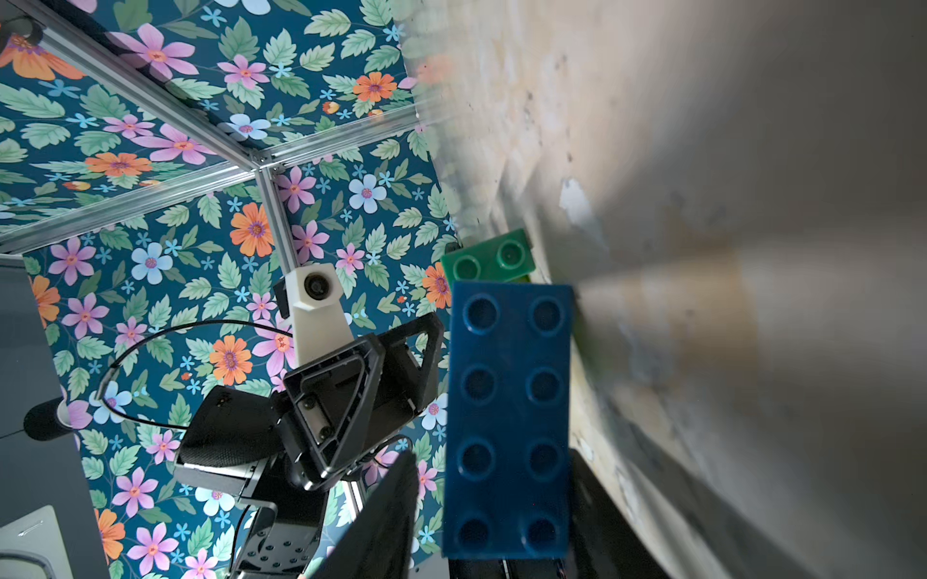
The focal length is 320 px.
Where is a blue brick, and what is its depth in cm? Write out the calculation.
Location: (506, 400)
Opposite edges: (447, 420), (569, 423)
Size in the image = √((569 - 447)² + (423 - 420)²) = 122 px
Real size ≈ 2.9 cm
Depth = focal length · real size / size in the image = 320 · 2.9 / 122 = 7.6 cm
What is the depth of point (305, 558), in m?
0.277
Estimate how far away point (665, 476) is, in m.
0.070
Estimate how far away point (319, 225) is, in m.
0.776
